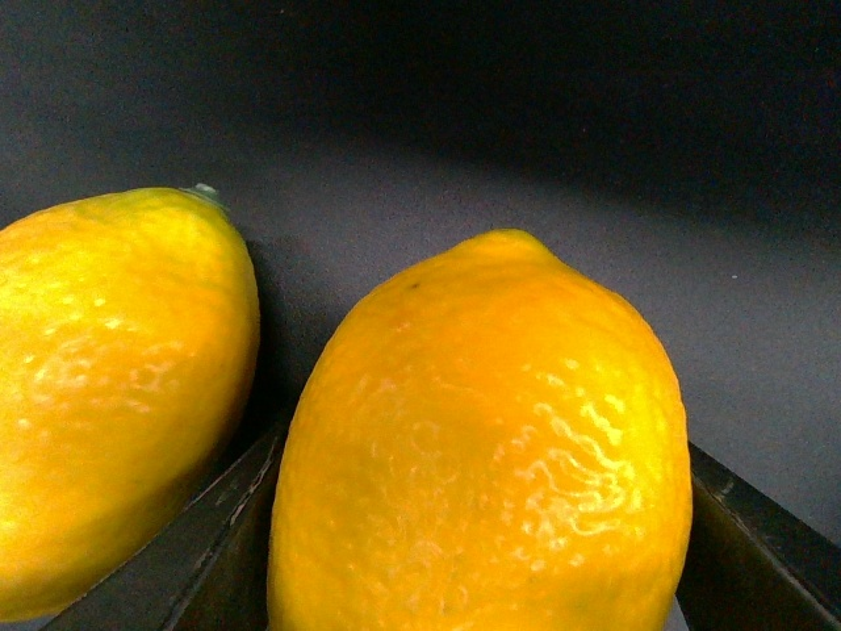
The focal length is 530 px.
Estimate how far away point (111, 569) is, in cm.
8.4
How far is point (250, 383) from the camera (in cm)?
10.4
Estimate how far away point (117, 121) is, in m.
0.127
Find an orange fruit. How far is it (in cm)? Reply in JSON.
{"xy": [486, 463], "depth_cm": 6.0}
